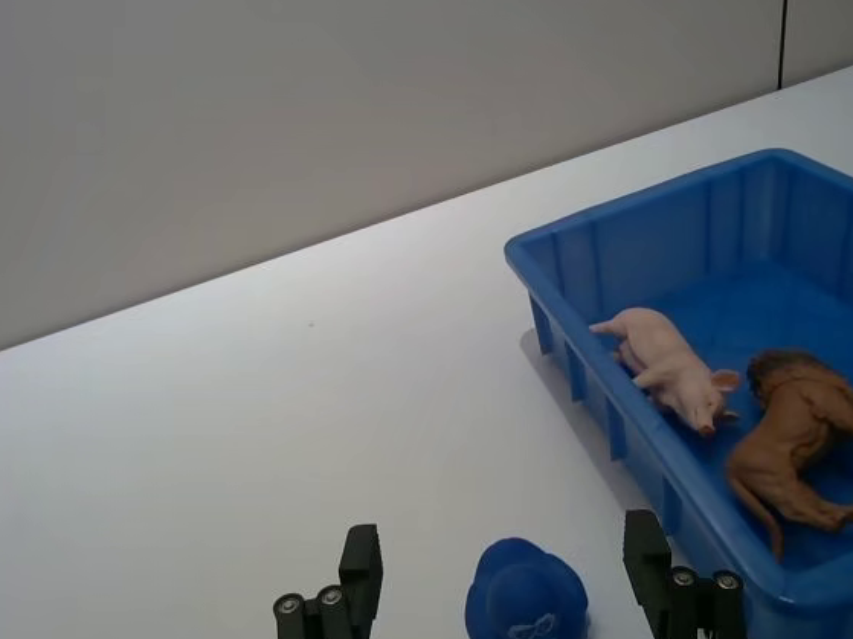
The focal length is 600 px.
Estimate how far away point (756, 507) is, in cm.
23.4
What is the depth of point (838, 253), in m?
0.32
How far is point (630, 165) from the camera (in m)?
0.52
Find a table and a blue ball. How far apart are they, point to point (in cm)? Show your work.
Table: at (209, 421), depth: about 36.1 cm
Blue ball: at (527, 598), depth: about 20.4 cm
Gap across the image: about 18.0 cm
Depth gap = 36.1 - 20.4 = 15.7 cm
Distance = sqrt(gap across the image^2 + depth gap^2) = sqrt(18.0^2 + 15.7^2) = 23.9 cm
